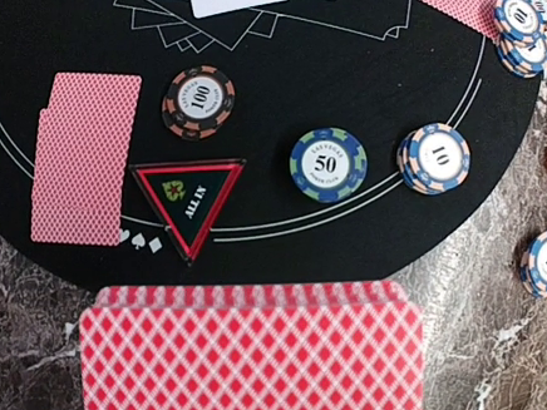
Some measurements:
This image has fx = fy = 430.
Depth reading at point (261, 126), in meters? 0.253 meters
Quick one: point (163, 208) or the deck near (252, 399), which is farther out from the camera? point (163, 208)
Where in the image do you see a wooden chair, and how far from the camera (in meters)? There isn't a wooden chair in this view.
